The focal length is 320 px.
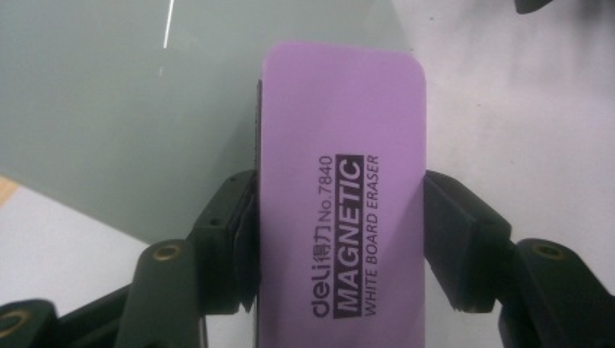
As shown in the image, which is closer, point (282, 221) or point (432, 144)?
point (282, 221)

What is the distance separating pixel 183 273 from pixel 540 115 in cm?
27.2

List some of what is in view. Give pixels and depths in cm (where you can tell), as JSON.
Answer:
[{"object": "eraser", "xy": [341, 196], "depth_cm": 7.8}, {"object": "board", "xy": [109, 109]}]

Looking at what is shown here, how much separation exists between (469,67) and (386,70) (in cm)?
22.6

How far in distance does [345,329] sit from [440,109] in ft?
0.723

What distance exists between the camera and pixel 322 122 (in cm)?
8.1

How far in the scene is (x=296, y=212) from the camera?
0.250ft

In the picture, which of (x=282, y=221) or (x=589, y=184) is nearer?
(x=282, y=221)

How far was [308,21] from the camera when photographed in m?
0.167

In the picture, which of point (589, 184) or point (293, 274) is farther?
point (589, 184)

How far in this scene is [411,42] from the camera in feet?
0.968

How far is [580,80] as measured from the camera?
24.3cm

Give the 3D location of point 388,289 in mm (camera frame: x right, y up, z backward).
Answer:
(20, -29, -79)

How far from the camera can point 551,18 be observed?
27.9 centimetres

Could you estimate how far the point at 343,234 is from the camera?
0.077m

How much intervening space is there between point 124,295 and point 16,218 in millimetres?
301

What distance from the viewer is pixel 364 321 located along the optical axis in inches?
3.02

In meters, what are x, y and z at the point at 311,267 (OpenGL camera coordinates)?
(0.001, -0.022, -0.075)
